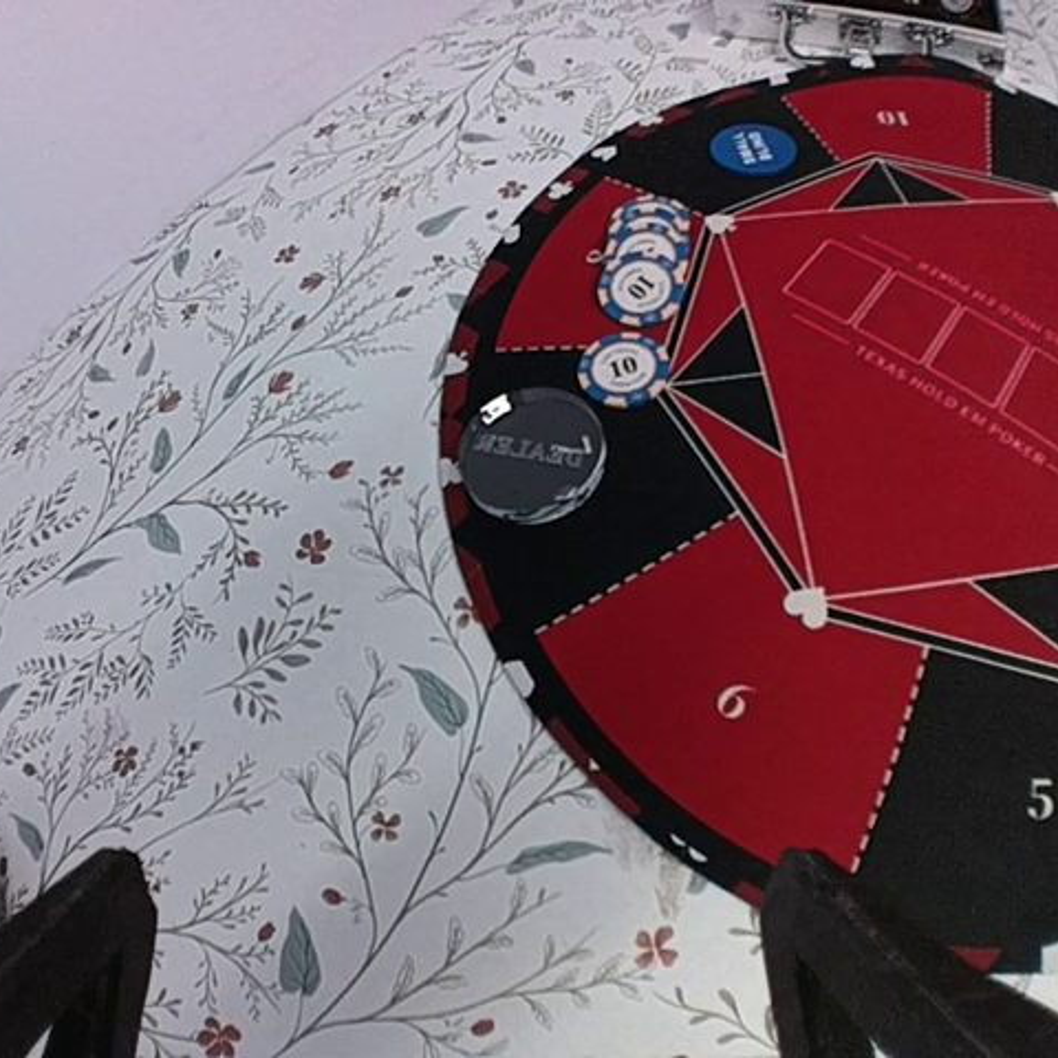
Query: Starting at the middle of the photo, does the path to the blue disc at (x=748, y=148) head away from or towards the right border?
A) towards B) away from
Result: A
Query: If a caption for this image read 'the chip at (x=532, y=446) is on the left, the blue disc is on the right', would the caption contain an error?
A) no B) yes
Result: A
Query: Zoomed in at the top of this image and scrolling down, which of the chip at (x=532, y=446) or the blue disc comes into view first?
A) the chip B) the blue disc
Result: B
